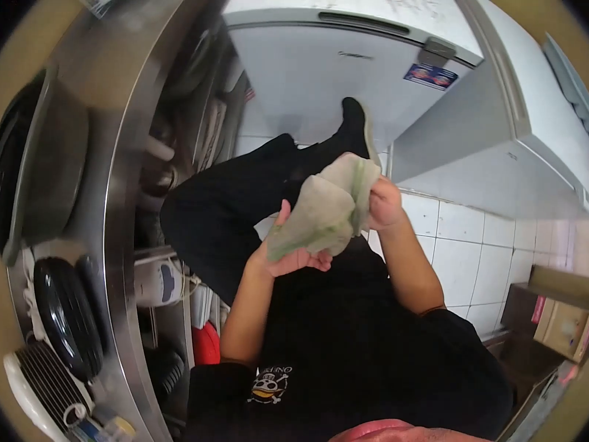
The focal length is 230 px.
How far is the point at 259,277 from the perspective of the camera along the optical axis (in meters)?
0.38

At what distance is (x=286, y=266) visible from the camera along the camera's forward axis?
1.320 ft

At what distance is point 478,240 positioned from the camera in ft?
3.30

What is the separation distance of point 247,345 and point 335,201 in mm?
315

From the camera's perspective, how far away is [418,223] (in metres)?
1.04

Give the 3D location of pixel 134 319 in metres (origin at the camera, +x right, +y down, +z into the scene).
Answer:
(-0.320, 0.194, 0.335)

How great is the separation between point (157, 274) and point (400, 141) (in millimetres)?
1067

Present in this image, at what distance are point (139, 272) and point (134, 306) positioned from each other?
0.419 feet

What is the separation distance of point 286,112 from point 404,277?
0.89 meters

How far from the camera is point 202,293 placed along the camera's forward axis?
0.81m

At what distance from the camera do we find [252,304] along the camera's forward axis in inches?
14.90

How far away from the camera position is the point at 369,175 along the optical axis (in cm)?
25.6

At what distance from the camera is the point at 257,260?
38.3cm

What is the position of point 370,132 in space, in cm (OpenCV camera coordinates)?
(19.6, -23.2, 53.7)

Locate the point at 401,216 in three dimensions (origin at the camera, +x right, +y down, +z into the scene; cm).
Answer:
(15.6, -0.7, 30.3)

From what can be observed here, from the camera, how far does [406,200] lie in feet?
3.32

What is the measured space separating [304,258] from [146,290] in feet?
1.34

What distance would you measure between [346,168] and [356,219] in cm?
7.9
